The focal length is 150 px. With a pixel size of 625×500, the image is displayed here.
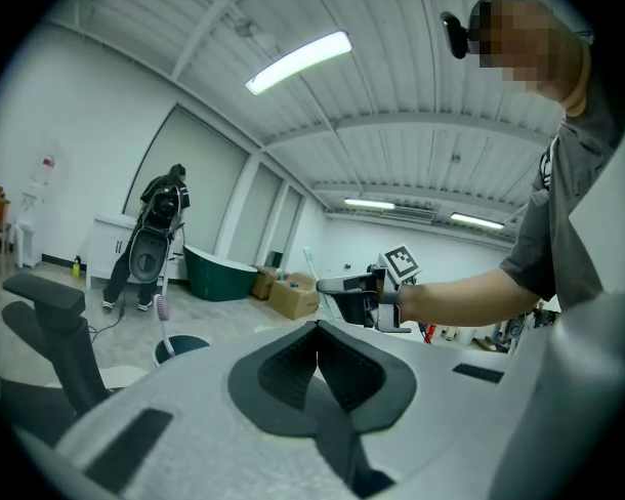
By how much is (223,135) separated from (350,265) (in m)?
4.36

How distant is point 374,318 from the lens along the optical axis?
10.51 inches

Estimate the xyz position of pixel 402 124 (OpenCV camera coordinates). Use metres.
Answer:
(1.008, -1.399, 1.289)

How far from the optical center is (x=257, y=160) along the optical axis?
264.9cm

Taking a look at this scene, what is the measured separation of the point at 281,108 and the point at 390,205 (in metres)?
2.73

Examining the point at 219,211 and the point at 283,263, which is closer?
the point at 219,211

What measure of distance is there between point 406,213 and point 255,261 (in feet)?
12.29

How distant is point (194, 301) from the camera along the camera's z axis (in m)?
1.69

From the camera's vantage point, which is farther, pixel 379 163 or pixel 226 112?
pixel 379 163

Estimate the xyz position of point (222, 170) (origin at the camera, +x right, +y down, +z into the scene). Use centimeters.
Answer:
(-156.5, -137.8, 228.7)

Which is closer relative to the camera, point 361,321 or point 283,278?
point 361,321

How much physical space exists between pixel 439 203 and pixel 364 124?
8.219 feet

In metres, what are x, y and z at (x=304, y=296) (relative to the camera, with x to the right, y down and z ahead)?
(-0.121, 0.745, 2.411)

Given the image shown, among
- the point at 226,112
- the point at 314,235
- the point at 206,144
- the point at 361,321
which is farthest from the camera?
the point at 314,235

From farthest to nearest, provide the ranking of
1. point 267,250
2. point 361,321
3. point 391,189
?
point 267,250 > point 391,189 > point 361,321

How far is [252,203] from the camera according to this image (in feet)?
9.72

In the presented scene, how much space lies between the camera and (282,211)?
3.70 meters

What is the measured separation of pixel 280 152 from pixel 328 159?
3.238 ft

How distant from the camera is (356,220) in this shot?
4.65 metres

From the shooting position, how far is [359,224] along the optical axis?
4.58 meters

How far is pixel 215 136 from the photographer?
197.0 centimetres

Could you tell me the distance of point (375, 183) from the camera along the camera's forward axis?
306.7cm

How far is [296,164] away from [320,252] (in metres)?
2.81
